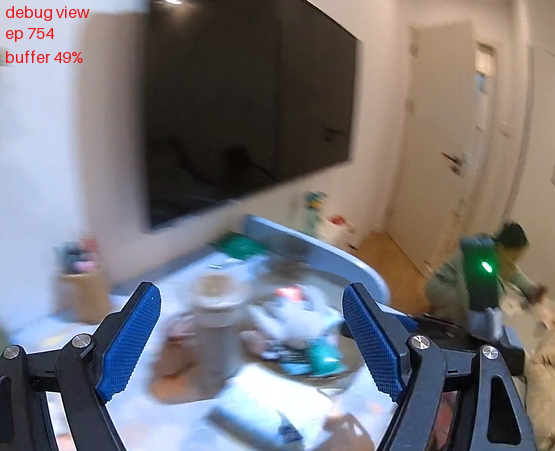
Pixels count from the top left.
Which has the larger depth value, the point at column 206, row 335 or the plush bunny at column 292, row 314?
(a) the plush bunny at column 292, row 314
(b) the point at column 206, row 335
a
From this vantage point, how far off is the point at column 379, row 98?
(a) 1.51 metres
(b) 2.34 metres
a
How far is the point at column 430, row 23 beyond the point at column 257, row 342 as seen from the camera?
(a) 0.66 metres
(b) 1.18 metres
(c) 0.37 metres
b
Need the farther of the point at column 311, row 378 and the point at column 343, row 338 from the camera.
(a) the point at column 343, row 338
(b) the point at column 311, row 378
a
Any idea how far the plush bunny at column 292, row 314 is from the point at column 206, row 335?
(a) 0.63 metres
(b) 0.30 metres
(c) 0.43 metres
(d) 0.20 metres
d
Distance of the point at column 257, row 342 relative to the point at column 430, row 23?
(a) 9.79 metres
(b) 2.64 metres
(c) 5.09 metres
b
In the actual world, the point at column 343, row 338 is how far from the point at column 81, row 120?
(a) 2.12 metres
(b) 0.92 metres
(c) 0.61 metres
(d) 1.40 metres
c
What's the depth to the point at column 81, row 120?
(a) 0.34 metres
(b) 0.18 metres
a
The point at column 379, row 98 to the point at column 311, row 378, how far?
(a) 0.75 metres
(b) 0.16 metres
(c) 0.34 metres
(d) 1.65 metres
d
